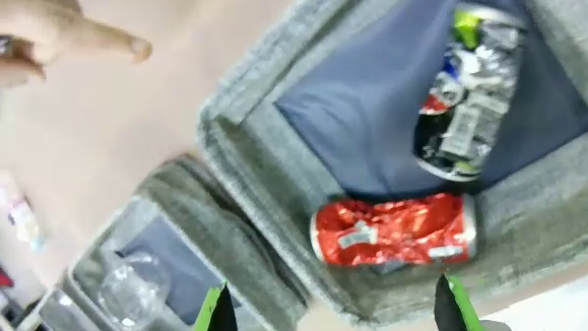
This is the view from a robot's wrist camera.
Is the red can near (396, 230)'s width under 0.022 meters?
Nope
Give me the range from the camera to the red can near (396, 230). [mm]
274 millimeters
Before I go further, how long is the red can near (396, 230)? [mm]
127 millimeters
